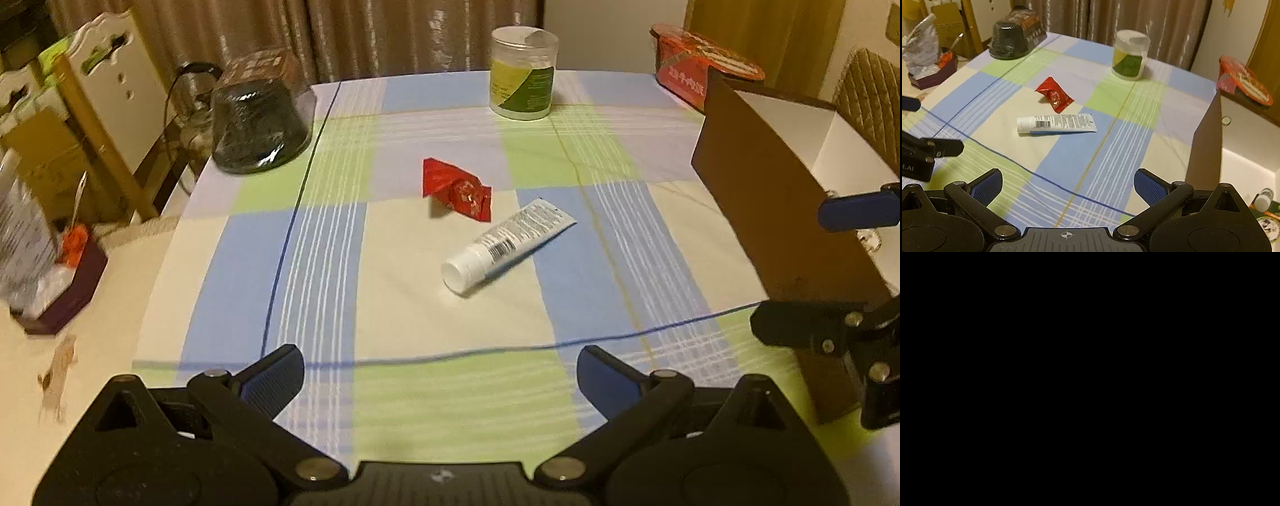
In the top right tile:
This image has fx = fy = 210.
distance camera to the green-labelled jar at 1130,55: 43.1 cm
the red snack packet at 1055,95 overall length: 6.8 cm
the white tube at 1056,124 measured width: 3.6 cm
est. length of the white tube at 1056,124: 13.8 cm
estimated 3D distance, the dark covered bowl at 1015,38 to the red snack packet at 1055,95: 23.0 cm
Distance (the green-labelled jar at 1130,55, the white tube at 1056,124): 22.9 cm
